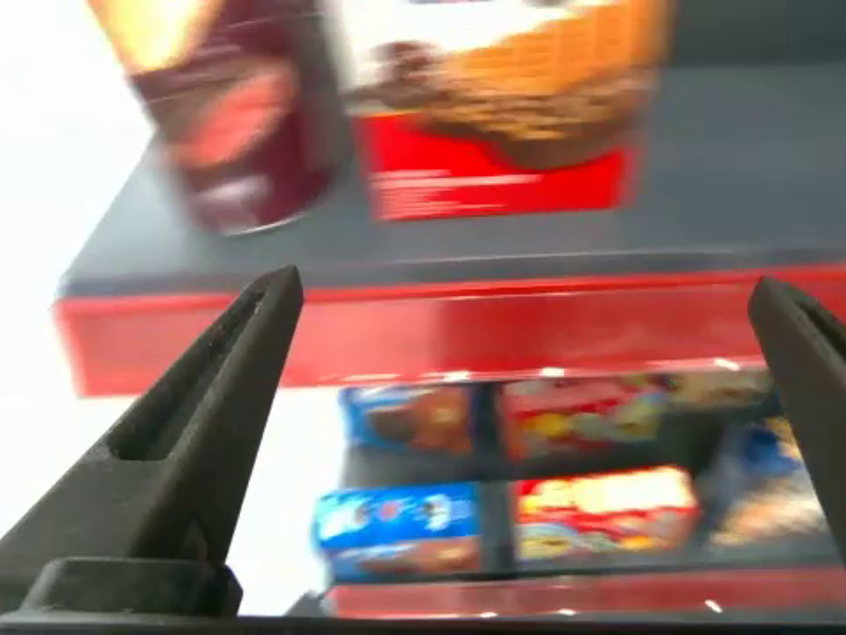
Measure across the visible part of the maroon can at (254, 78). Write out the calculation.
Actual size ≈ 5.8 cm
Opposite edges: (159, 125), (310, 52)
Size in the image = sqrt((310 - 159)^2 + (125 - 52)^2) = 168 px
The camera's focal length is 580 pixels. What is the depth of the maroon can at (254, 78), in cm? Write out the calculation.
Distance from the camera = focal length * actual size / size in the image = 580 * 5.8 / 168 = 20.0 cm
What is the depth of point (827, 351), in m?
0.099
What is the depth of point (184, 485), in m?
0.077
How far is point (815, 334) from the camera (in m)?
0.103
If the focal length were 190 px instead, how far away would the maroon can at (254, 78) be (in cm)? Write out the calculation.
Distance from the camera = focal length * actual size / size in the image = 190 * 5.8 / 168 = 6.6 cm
